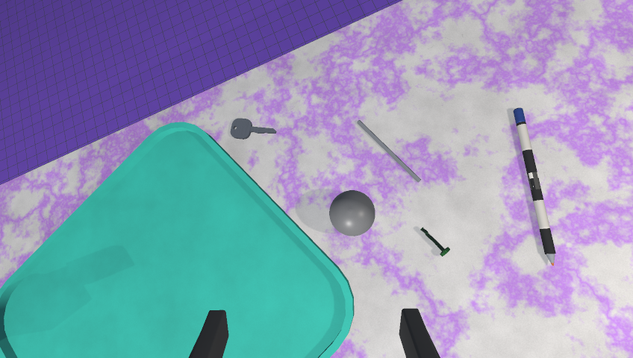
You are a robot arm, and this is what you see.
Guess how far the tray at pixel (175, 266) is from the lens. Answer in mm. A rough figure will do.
337 mm.
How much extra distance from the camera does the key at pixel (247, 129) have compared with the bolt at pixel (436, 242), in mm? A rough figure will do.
62 mm.
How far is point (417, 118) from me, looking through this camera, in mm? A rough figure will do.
325 mm.
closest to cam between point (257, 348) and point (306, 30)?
Point (257, 348).
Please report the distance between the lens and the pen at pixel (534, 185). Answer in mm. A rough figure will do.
286 mm.
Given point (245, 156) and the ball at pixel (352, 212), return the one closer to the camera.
The ball at pixel (352, 212).
